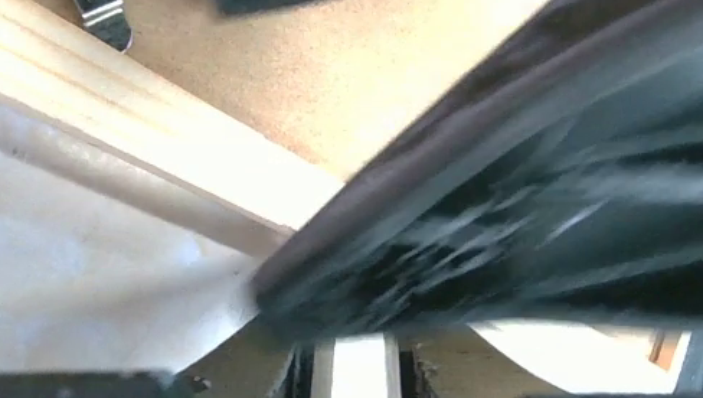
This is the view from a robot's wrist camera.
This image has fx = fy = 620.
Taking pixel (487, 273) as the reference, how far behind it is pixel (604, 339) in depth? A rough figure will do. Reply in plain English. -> Pixel (604, 339) sits 20 cm further back.
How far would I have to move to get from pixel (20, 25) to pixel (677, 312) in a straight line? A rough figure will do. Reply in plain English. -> Looks like 10 cm.
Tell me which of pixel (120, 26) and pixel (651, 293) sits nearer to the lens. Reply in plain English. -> Going with pixel (651, 293).
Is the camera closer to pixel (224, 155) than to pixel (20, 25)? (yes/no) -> no
